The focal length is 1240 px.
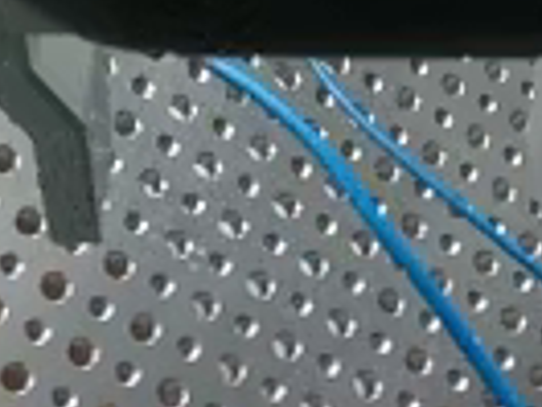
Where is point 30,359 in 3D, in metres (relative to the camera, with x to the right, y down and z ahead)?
(-0.066, 0.043, 0.343)

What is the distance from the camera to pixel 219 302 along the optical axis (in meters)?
0.371

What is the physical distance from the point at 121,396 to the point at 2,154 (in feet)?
0.259

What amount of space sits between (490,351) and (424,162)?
2.56 inches

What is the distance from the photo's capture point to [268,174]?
1.283 ft

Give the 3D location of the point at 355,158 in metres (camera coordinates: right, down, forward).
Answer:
(0.027, -0.015, 0.406)

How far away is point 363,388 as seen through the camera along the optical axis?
0.387m

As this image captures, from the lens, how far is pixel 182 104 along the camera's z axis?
390 mm

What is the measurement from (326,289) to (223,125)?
0.061 metres

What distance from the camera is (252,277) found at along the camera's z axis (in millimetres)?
382

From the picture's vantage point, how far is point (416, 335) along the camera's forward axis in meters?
0.394

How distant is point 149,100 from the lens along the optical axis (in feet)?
1.256

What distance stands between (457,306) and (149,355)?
4.12 inches

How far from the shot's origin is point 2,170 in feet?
1.197

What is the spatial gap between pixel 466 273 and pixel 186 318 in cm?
9.8

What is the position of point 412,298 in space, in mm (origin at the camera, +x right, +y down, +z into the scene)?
(45, 30, 397)

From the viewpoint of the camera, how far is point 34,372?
34.3cm
